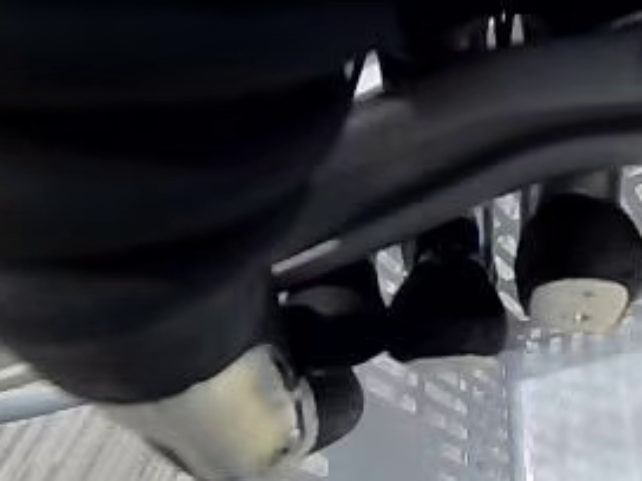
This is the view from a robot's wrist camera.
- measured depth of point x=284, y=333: 0.095 m
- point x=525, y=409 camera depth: 0.400 m
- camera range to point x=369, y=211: 0.079 m
